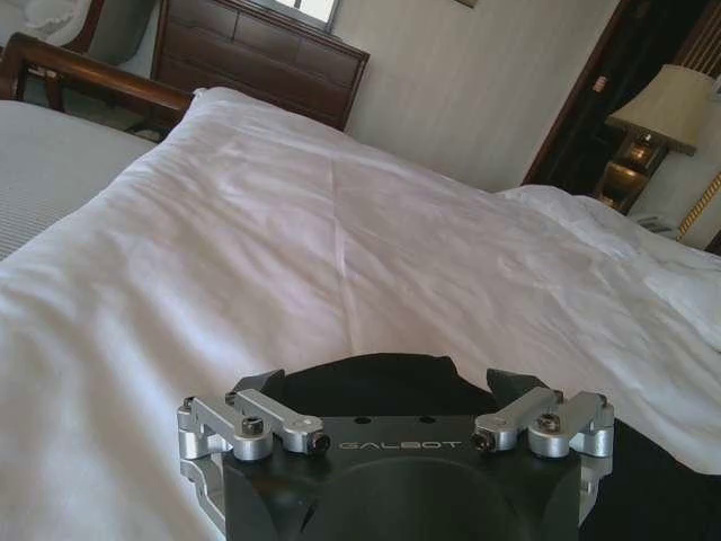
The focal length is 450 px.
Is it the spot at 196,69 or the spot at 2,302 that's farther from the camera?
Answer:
I'd go with the spot at 196,69.
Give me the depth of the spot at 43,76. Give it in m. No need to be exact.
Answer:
I'd estimate 1.2 metres.
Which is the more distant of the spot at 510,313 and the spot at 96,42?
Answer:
The more distant is the spot at 96,42.
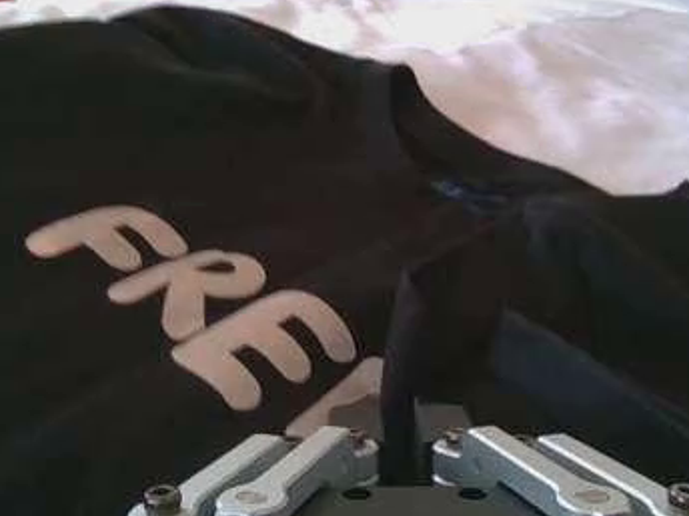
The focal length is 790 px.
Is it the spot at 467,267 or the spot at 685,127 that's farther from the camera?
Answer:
I'd go with the spot at 685,127.
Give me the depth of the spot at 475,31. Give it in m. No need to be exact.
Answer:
I'd estimate 0.7 metres.
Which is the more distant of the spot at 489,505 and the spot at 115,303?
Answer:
The more distant is the spot at 115,303.
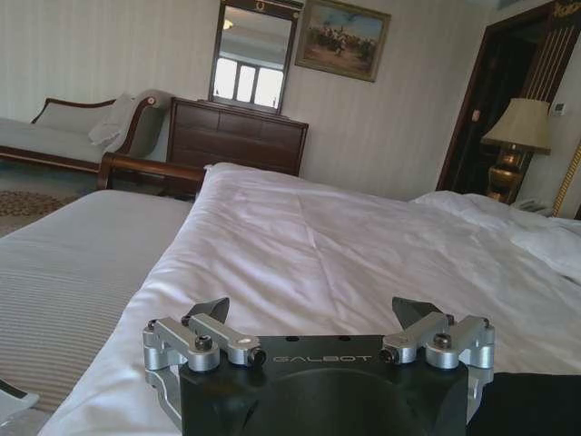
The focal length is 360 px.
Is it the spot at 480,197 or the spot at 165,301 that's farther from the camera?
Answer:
I'd go with the spot at 480,197.
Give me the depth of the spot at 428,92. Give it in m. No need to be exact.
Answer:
I'd estimate 3.5 metres.
